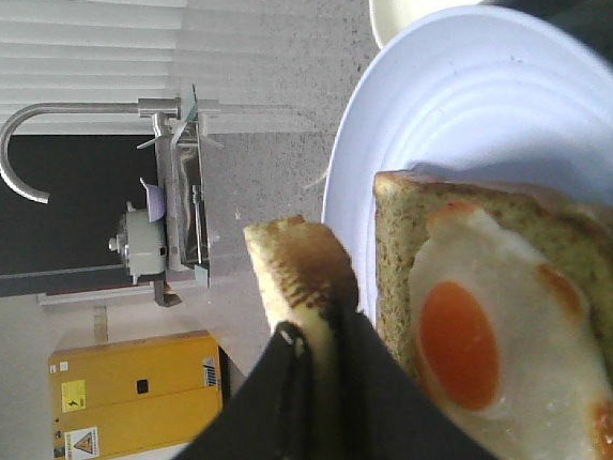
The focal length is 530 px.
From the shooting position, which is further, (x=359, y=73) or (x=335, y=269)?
(x=359, y=73)

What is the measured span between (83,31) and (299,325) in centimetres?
112.6

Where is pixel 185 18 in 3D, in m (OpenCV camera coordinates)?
(-0.213, -0.373, 0.928)

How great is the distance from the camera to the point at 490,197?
164mm

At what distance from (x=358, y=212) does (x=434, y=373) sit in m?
0.11

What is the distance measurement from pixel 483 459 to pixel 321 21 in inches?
12.55

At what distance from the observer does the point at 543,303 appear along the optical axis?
0.14 metres

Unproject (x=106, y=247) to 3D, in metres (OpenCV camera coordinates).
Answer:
(-0.725, 0.063, 1.933)

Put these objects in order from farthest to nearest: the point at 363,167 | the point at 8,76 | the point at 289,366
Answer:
the point at 8,76 → the point at 363,167 → the point at 289,366

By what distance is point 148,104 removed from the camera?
1.14 metres

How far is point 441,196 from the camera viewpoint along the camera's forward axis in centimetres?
18.6

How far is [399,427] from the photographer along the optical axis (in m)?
0.07

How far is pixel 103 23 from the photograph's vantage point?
100.2 centimetres

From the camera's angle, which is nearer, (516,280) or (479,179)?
(516,280)

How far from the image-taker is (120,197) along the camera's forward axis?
1920 mm

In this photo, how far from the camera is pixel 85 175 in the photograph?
1.89 metres

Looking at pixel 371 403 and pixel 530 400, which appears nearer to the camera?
pixel 371 403

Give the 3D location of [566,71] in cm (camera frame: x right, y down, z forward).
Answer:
(7.5, -4.6, 15.1)

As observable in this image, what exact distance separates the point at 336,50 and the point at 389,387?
27.3cm

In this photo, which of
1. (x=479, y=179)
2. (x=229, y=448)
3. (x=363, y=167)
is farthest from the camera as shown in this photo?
(x=363, y=167)

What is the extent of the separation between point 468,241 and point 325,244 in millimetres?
59

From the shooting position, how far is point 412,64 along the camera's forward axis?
209mm

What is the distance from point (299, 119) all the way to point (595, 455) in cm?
30.5
